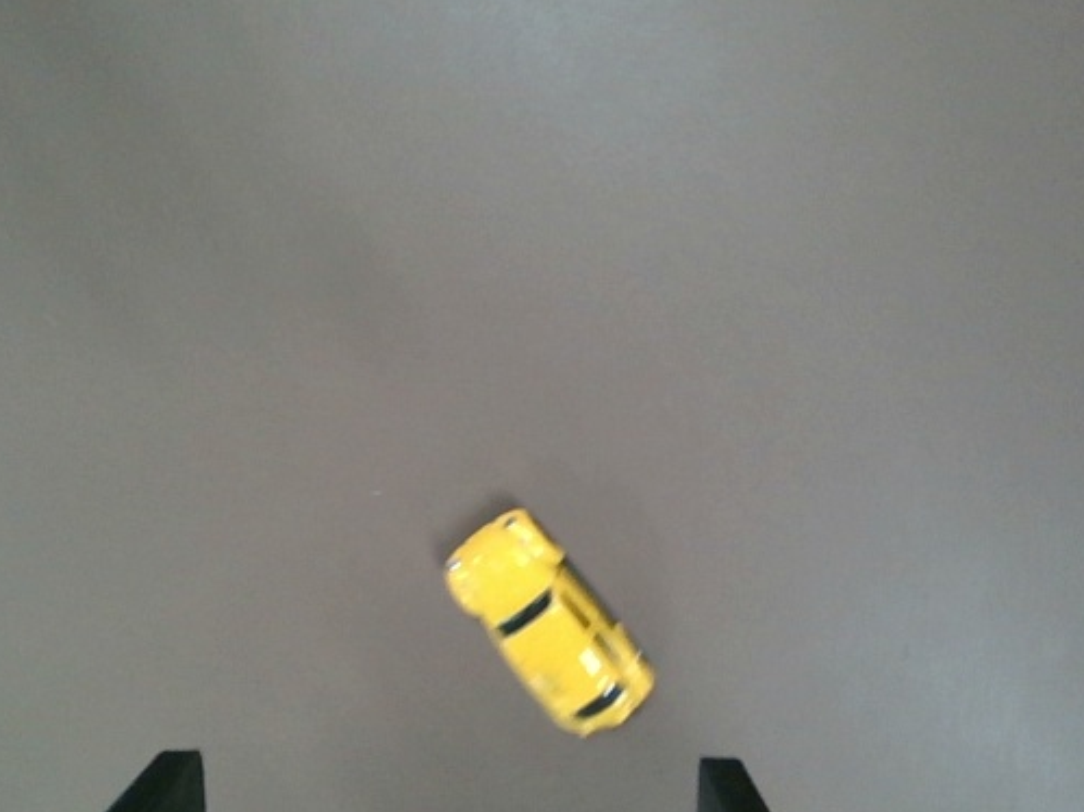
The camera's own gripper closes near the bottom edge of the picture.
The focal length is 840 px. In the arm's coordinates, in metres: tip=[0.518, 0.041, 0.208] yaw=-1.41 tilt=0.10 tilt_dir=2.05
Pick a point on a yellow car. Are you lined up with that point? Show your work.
Yellow car: pixel (511, 578)
Where the gripper would land: (525, 543)
Error right in the image ≈ -0.005 m
Error up in the image ≈ -0.013 m
Image right, in the arm's axes = (cos(yaw), sin(yaw)) = (cos(-1.41), sin(-1.41)) = (0.160, -0.987)
Image up, in the arm's axes = (-sin(yaw), cos(yaw)) = (0.987, 0.160)
Move = error right · image right + error up · image up = -0.005 · (0.160, -0.987) + (-0.013) · (0.987, 0.160) = (-0.014, 0.003) m
New position = tip + move = (0.518, 0.041) + (-0.014, 0.003) = (0.504, 0.044) m
Length of the move = √((-0.014)² + 0.003²) = 0.014 m
Lined up (within 0.02 m)? 0.014 < 0.02, so yes
